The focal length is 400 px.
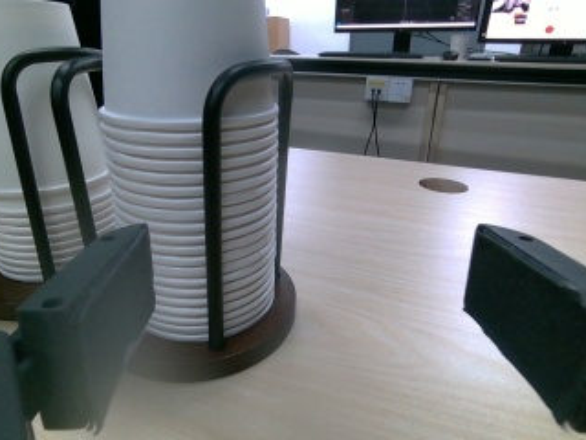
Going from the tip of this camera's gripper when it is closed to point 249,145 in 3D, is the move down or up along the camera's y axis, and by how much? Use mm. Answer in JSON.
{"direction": "up", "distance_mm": 37}

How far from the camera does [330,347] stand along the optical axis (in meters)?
0.195

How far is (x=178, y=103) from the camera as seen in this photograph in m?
0.137

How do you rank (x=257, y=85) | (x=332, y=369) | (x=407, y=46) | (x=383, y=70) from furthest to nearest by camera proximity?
1. (x=407, y=46)
2. (x=383, y=70)
3. (x=332, y=369)
4. (x=257, y=85)

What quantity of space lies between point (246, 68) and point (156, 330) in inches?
4.71

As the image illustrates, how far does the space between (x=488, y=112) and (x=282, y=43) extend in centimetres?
107.8

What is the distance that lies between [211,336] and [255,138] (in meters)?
0.086

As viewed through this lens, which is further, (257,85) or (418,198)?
(418,198)

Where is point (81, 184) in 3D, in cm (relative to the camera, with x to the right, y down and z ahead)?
(-9.1, -1.5, 16.6)

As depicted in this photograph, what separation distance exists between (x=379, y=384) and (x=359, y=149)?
5.165 ft

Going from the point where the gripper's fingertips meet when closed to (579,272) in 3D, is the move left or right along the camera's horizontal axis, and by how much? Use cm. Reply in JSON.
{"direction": "right", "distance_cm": 5.0}

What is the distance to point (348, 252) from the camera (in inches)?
11.18

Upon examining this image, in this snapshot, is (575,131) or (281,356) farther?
(575,131)

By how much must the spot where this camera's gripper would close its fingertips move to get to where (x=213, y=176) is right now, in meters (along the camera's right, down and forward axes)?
(-0.032, -0.024, 0.028)

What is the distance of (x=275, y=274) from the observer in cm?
22.2

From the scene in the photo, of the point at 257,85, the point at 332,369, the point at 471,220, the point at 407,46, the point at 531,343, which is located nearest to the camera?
the point at 531,343

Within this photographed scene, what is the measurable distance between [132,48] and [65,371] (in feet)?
0.365

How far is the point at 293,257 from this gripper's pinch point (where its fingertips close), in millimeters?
163

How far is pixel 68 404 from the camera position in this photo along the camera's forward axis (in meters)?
0.064

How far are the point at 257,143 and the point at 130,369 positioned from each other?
11.3 centimetres

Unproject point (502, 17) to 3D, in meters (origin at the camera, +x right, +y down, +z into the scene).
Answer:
(0.827, -0.800, 1.603)

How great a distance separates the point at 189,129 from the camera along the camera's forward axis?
13.8cm

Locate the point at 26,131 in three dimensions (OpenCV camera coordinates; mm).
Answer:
(-129, -43, 185)

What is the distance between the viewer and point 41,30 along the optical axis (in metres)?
0.182

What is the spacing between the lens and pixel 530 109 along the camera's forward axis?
1.447 metres

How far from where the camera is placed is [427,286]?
246mm
